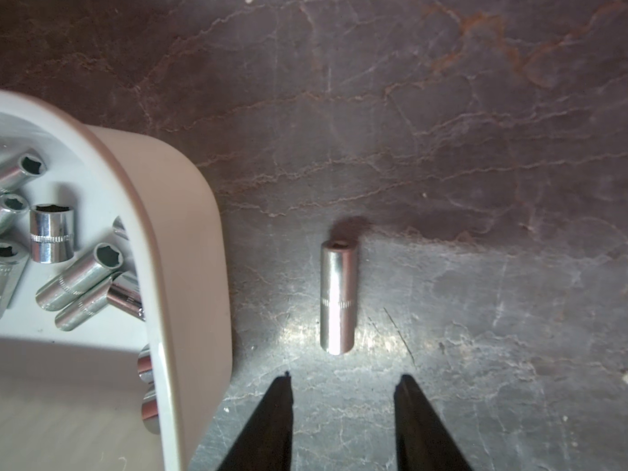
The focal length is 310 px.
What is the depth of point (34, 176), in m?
0.16
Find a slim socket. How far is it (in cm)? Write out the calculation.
Pixel: (337, 296)
Edges: (320, 297), (357, 297)
Apparent span = 357 - 320 = 37 px
True span: about 1.8 cm
Distance from the camera = focal length * true span / apparent span = 310 * 1.8 / 37 = 15.1 cm
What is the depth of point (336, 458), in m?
0.17
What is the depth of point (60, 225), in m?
0.16
